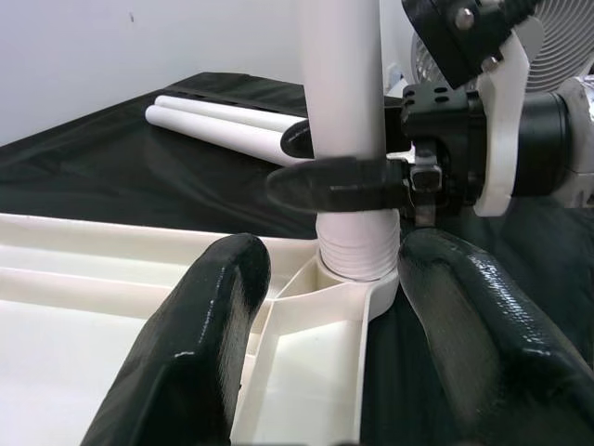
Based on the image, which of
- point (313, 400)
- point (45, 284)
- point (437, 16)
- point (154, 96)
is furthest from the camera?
point (154, 96)

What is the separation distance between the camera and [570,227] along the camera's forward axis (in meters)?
0.282

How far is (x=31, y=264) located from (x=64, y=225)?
0.035 meters

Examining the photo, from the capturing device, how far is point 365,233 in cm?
19.7

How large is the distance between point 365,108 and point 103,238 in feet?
0.667

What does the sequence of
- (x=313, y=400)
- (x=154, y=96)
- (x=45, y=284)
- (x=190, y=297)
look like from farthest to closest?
1. (x=154, y=96)
2. (x=45, y=284)
3. (x=313, y=400)
4. (x=190, y=297)

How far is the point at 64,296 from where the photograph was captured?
24.6cm

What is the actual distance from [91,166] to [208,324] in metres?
0.417

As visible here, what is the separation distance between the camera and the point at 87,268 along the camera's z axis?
263mm

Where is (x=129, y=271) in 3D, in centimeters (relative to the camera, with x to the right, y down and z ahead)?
(-11.6, 3.4, 25.9)

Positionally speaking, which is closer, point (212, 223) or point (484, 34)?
point (484, 34)

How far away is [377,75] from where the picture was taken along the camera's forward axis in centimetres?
16.3

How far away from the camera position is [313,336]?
0.207 metres

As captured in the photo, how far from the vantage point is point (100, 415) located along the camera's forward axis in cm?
5.8

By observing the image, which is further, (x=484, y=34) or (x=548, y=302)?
(x=548, y=302)

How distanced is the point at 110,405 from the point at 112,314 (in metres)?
0.197

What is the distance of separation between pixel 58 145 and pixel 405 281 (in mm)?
483

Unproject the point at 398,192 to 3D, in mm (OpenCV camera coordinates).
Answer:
(43, -13, 168)

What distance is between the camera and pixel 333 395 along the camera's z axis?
0.590 feet

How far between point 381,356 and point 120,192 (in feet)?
0.941

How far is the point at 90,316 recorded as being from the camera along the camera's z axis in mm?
236

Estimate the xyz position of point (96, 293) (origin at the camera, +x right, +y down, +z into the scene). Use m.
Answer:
(-0.129, 0.045, 0.241)
